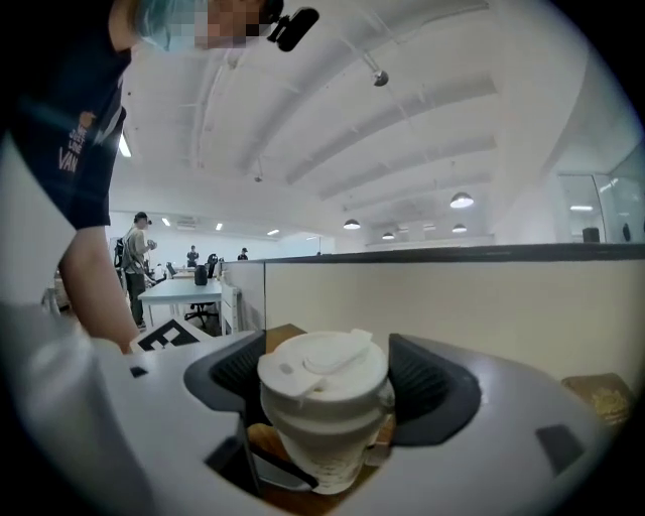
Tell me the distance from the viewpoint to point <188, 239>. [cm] 386 centimeters
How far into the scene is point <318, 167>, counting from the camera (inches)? 147 inches
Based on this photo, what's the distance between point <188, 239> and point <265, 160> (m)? 3.42 meters
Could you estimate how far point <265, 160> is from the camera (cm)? 332 centimeters
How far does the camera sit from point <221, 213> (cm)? 355 centimeters
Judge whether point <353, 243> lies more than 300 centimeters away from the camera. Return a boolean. True
